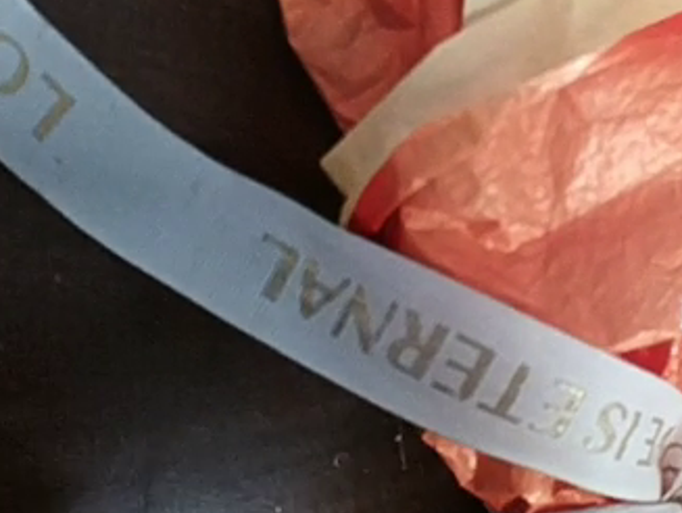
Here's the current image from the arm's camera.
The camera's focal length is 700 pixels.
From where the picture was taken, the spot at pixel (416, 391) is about 5 in away.
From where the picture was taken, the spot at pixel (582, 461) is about 5 in away.
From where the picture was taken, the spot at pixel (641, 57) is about 5 in away.
